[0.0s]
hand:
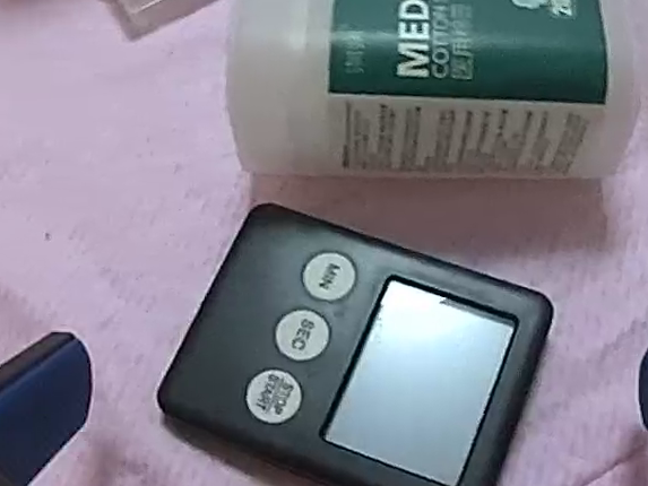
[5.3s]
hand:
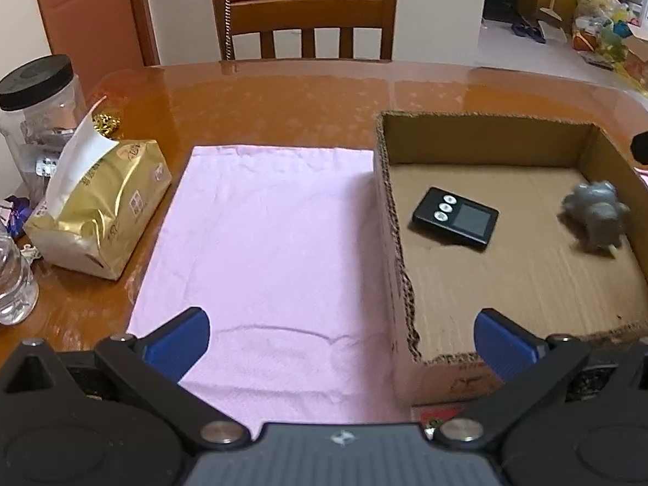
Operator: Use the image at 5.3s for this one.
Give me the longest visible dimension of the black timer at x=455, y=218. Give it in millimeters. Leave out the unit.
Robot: 68
